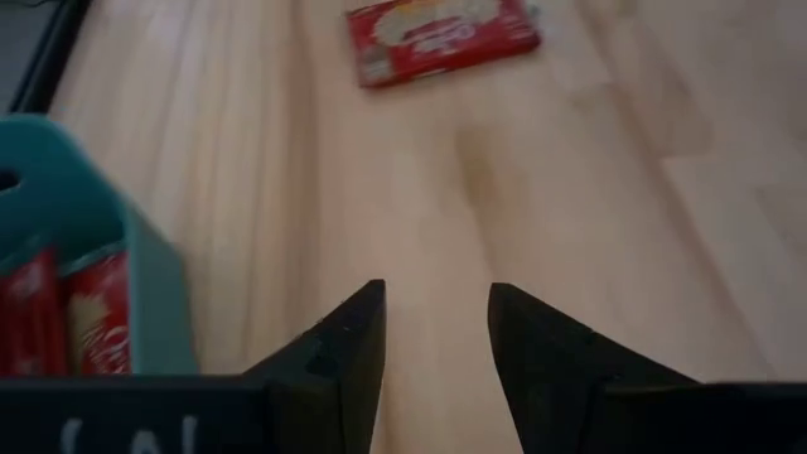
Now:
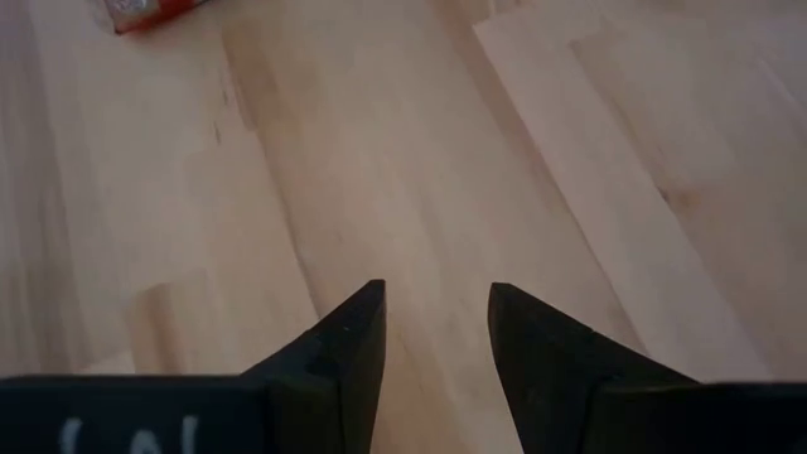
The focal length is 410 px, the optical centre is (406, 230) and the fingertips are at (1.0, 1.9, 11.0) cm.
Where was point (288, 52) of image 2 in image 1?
[503, 151]
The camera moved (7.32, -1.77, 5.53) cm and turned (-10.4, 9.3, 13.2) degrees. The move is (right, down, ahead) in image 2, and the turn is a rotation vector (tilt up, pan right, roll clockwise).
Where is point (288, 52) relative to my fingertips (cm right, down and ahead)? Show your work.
Match in image 1: (503, 151)
Lens distortion: small
Without the rotation = (503, 151) rotated by (10.4, -9.3, -13.2) degrees = (409, 60)
Disparity in x = 409 - 288 = 121 px
Pixels from centre = 409 - 406 = 3 px
Depth = (focal length * move right - pixels from centre * move ahead) / disparity = (410 * 7.32 - 3 * 5.53) / 121 = (3001.2 - 16.59) / 121 = 2984.61 / 121 = 24.7 cm
Right of the camera = (x - centre x) * depth / focal length = (288 - 406) * 24.7 / 410 = -7.1 cm
Down from the camera = (y - centre y) * depth / focal length = (52 - 230) * 24.7 / 410 = -10.7 cm
Offset = (right, down, depth) - fingertips = (-7.1, -10.7, 24.7) - (1.0, 1.9, 11.0) = (-8.1, -12.6, 13.7) cm
Between the fingers? no
